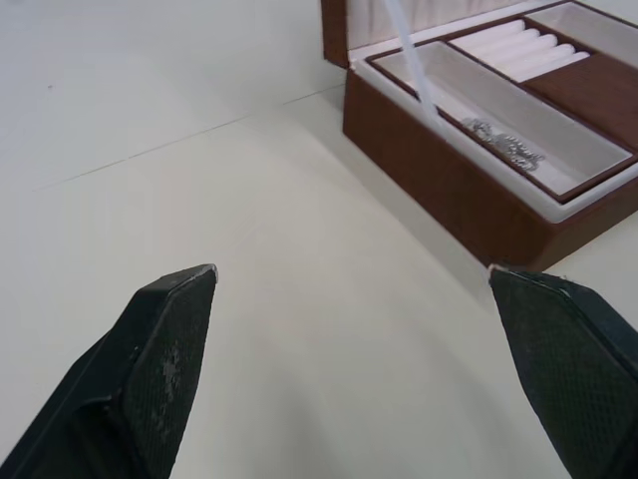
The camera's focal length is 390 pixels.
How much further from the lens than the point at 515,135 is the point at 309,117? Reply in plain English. The difference in camera distance, the point at 309,117 minus the point at 515,135, is 8.2 centimetres.
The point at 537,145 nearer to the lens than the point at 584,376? No
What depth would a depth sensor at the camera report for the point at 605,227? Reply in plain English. The distance from the camera to the point at 605,227 is 22.6 centimetres.
